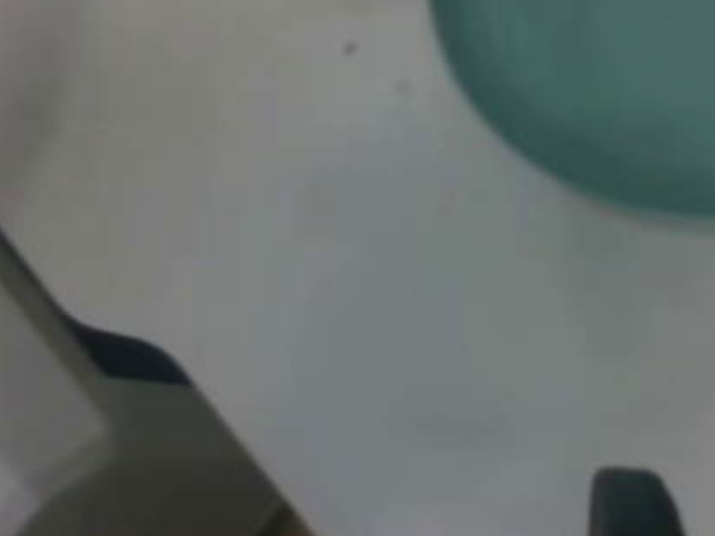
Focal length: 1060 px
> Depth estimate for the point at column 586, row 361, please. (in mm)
About 343 mm
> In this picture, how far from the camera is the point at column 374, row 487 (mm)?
About 368 mm
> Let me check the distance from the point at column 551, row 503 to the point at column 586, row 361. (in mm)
About 47 mm
